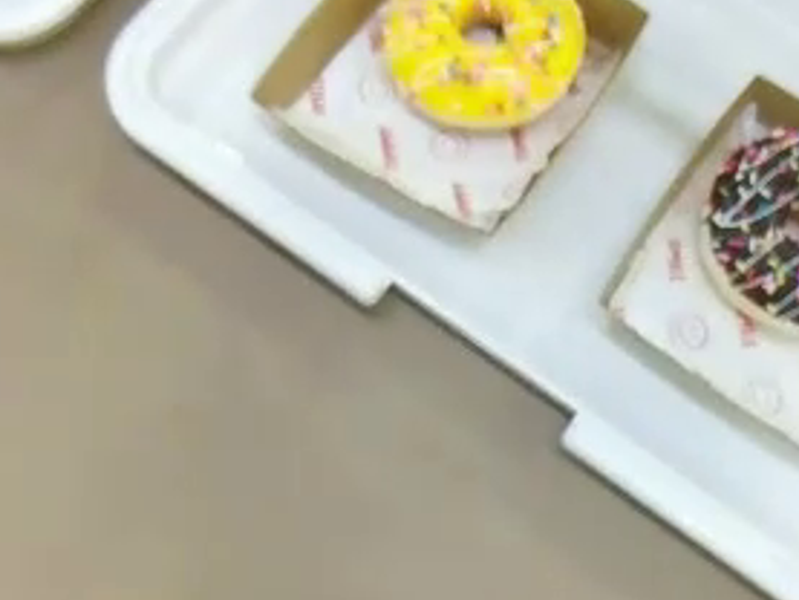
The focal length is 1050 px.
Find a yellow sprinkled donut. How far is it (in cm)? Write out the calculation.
Position in the image: (483, 21)
Edges: (385, 37), (584, 37)
Span in pixels = 584 - 385 = 199 px
True span ≈ 9.1 cm
Depth = focal length × true span / span in pixels = 1050 × 9.1 / 199 = 48.0 cm
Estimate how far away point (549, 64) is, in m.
0.452
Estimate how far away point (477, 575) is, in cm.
44.5
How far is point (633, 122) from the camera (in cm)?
48.4
